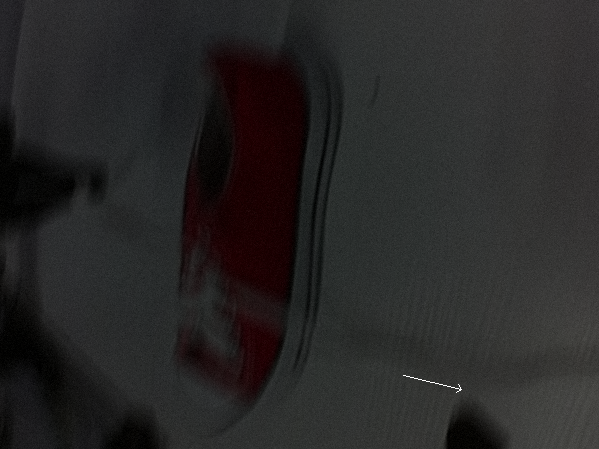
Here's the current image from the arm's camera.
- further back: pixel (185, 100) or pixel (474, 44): pixel (185, 100)
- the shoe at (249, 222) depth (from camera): 261mm
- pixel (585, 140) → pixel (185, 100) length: 285mm
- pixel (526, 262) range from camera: 216mm
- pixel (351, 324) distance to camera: 285mm
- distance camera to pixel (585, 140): 193mm
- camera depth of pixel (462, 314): 239mm
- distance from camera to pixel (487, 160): 224mm
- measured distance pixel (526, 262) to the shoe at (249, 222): 142mm
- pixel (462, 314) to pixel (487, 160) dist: 79mm
